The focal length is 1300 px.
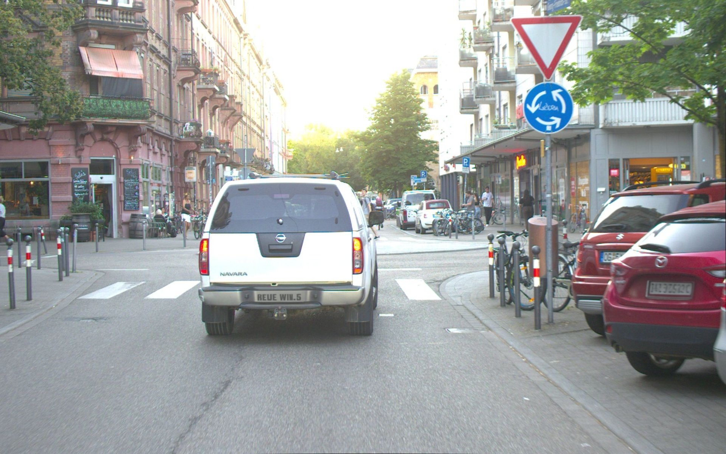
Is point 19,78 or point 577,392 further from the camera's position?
point 19,78

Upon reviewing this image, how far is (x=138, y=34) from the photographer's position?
49.9 metres

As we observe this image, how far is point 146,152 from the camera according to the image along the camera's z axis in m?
50.4

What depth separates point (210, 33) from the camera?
74.7 metres

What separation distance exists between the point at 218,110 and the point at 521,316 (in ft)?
210

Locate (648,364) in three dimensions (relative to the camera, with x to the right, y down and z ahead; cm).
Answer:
(236, 116, 1061)

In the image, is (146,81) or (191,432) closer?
(191,432)

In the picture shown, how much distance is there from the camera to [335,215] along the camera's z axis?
48.4 feet

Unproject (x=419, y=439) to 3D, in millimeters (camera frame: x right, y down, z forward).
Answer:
(374, 1366, 8205)

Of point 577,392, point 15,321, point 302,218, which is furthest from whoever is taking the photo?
point 15,321

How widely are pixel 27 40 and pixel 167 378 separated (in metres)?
39.7

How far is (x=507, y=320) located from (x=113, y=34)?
36.3m

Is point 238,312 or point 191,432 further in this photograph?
point 238,312

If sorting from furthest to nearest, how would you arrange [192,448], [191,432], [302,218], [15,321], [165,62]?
[165,62], [15,321], [302,218], [191,432], [192,448]

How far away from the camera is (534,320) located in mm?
15523

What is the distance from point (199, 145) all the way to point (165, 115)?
784 cm

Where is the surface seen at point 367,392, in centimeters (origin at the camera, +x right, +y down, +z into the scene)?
(6, 133, 1024)

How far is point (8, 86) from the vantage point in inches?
1904

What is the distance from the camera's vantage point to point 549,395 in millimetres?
10050

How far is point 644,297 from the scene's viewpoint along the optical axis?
1003cm

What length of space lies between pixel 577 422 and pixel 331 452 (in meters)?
1.93

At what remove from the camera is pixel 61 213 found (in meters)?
48.5

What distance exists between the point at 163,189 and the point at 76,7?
12.0m
